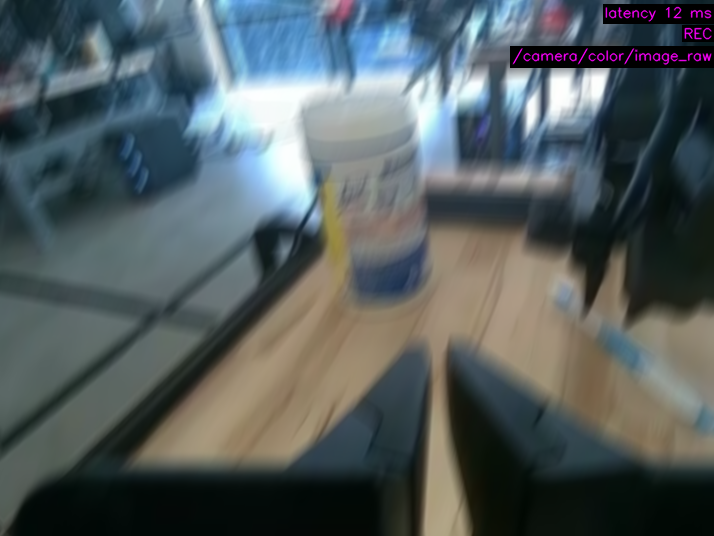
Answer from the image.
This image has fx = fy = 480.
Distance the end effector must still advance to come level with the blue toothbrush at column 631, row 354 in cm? 26.0
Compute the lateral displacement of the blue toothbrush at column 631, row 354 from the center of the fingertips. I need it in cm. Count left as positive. -18.7
